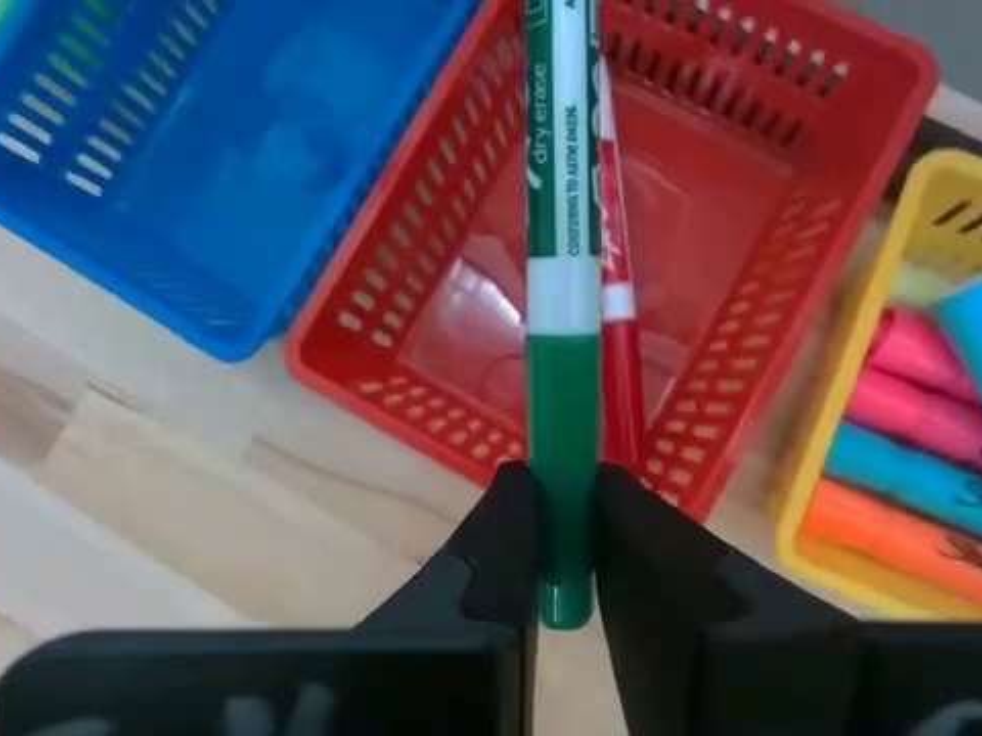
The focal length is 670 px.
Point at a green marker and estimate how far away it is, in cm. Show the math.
Position in the image: (563, 346)
Endpoints: (528, 314), (600, 314)
Size in the image = 600 - 528 = 72 px
Physical size ≈ 1.0 cm
Depth = focal length · physical size / size in the image = 670 · 1.0 / 72 = 9.3 cm
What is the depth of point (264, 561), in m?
0.224
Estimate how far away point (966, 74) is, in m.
0.223
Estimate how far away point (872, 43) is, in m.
0.170
